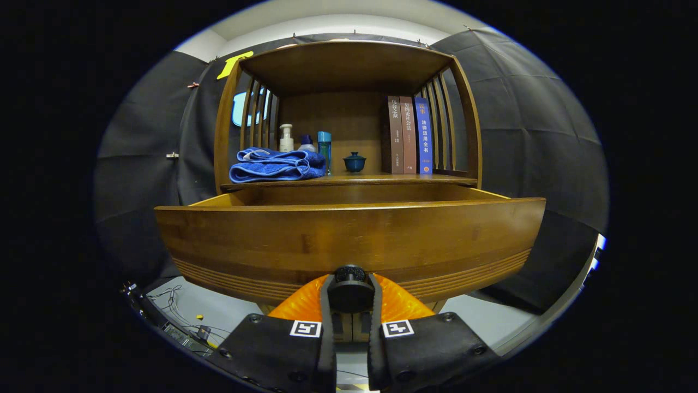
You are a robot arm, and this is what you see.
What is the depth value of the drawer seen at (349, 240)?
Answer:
14.6 cm.
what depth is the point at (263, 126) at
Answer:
45.3 cm.
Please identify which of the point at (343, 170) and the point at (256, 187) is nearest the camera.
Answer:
The point at (256, 187).
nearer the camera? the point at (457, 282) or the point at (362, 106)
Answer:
The point at (457, 282).
